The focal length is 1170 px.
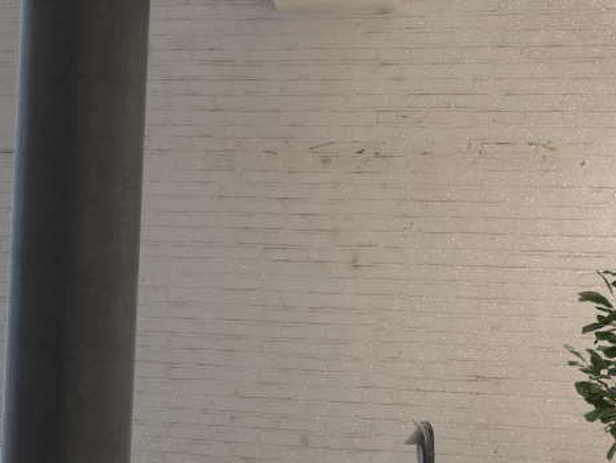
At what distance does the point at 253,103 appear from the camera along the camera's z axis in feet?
19.3

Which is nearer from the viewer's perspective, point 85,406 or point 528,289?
point 85,406

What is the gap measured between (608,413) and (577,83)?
2.79 meters

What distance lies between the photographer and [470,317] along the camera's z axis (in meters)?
5.67

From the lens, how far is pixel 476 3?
5804 millimetres

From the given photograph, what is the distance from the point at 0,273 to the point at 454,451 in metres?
2.47

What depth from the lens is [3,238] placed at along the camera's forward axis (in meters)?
5.99

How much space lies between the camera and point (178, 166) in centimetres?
591

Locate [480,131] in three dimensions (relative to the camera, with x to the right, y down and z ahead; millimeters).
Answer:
(823, -478, 5750)

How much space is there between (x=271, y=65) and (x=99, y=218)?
170 cm

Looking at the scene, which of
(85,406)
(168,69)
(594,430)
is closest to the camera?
(85,406)

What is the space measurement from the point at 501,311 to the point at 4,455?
8.07 feet

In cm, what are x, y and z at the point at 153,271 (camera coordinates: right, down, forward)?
(-78, 20, 588)

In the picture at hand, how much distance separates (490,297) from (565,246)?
42cm

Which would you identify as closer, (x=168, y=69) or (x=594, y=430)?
(x=594, y=430)

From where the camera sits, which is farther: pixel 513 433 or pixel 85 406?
pixel 513 433

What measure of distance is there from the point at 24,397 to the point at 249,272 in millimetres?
1651

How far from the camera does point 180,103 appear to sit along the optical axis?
594cm

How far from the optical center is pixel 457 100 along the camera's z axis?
18.9 feet

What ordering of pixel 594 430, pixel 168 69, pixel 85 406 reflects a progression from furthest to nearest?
pixel 168 69
pixel 594 430
pixel 85 406

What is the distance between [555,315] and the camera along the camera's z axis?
18.5 ft

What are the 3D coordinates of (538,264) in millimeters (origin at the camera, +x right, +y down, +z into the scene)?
(1087, 160, 5660)

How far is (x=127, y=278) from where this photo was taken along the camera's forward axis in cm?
461
